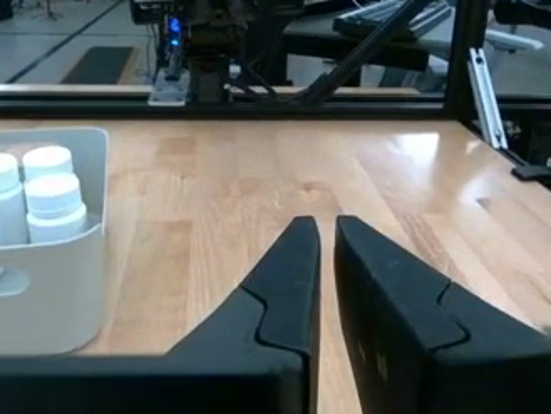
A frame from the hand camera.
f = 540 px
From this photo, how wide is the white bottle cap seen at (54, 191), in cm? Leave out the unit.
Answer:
3.4
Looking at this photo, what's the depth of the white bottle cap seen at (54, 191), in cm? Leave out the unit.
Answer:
37.5
